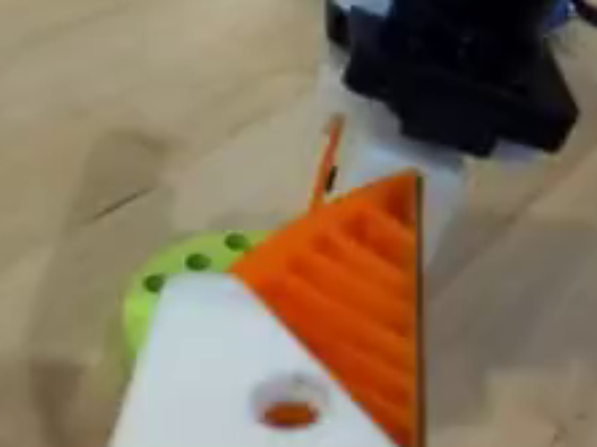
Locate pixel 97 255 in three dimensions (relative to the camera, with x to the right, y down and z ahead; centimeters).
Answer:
(-8.2, 1.3, 41.9)

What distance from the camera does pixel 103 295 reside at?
15.79 inches

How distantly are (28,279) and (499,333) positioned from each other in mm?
191

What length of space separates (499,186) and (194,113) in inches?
6.27

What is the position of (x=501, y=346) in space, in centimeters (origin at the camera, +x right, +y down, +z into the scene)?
(8.3, 5.0, 39.4)

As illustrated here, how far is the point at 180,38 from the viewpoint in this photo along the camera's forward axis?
56.0 cm

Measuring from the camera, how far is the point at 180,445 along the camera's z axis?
10.3cm

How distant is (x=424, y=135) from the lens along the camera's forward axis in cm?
25.9

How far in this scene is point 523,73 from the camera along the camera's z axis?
10.33 inches

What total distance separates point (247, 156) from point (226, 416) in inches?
14.88

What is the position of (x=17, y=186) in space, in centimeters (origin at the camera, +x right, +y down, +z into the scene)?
(-12.4, -1.7, 45.1)

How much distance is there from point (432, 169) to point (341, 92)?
0.035 metres

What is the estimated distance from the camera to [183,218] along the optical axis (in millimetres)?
441

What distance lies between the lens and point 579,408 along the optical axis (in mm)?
372

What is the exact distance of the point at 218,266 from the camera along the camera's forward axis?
387 mm

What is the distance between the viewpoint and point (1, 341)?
0.379 m
